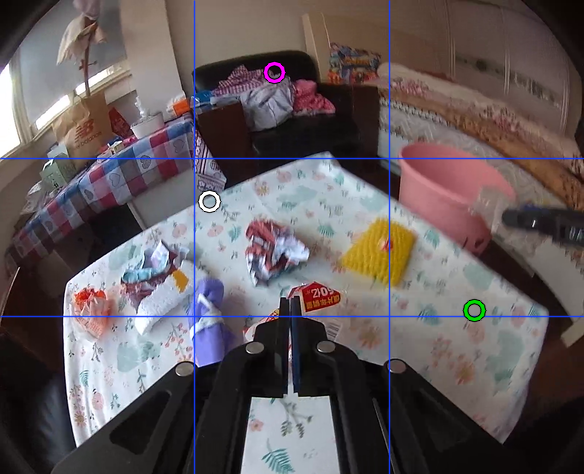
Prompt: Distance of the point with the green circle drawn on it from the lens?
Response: 15.8 cm

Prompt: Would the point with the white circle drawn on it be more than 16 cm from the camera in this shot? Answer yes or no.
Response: yes

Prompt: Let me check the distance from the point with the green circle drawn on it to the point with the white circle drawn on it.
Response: 36.6 cm

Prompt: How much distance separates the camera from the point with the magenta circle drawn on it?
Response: 107.4 cm

